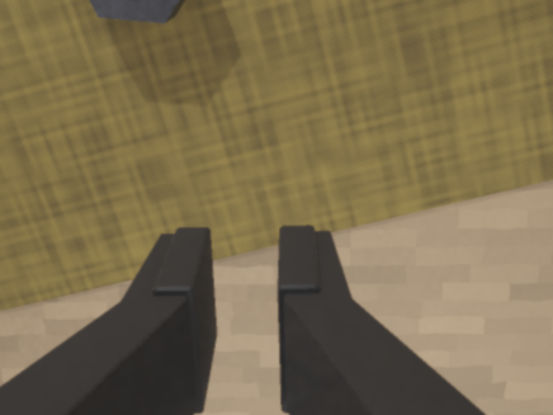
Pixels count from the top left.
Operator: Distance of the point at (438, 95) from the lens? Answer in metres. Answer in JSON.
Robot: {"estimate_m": 0.251}
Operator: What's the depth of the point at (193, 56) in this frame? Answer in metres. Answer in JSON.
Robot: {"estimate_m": 0.249}
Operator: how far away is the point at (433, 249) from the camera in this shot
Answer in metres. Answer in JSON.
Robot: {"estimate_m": 0.276}
